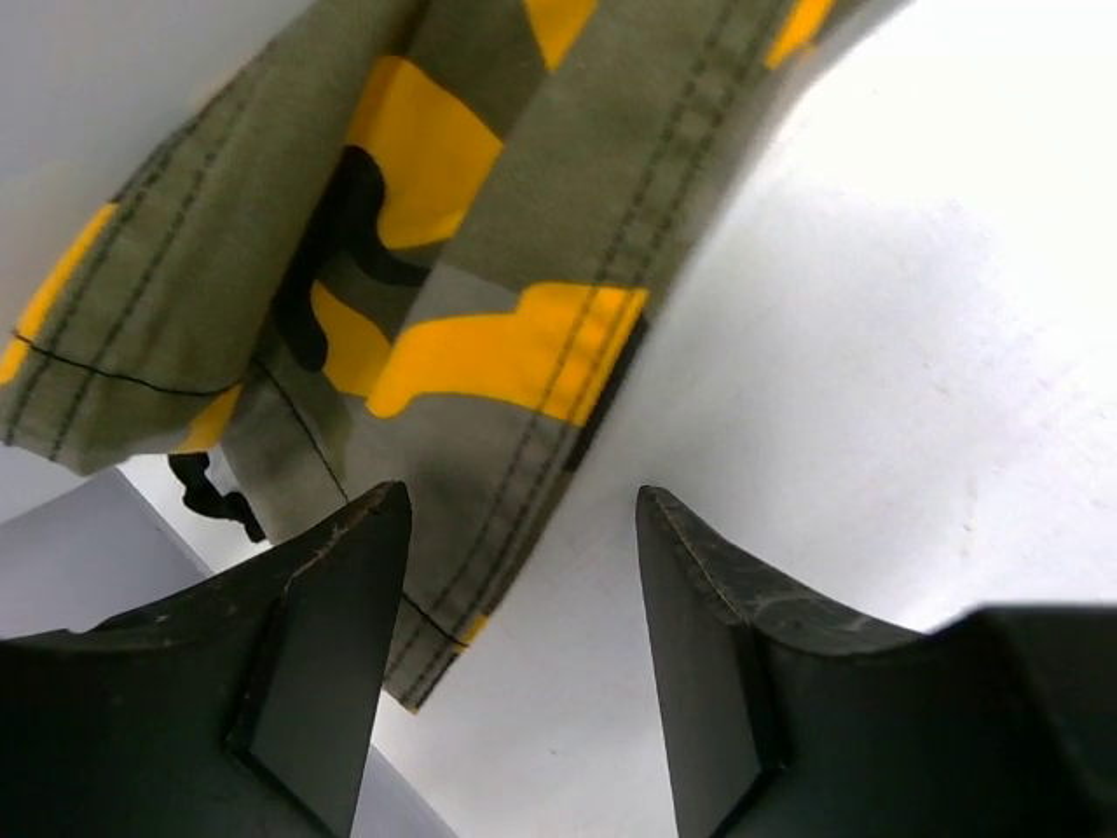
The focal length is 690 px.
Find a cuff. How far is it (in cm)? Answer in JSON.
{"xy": [473, 334], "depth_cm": 14.6}
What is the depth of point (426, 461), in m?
0.16
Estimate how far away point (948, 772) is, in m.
0.04
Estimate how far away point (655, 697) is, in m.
0.16
